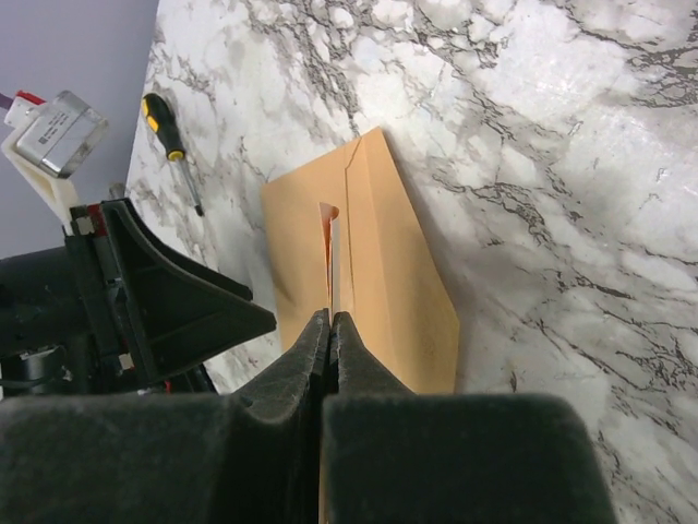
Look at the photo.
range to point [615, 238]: 6 in.
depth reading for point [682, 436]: 6 in.
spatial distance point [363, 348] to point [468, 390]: 5 in.
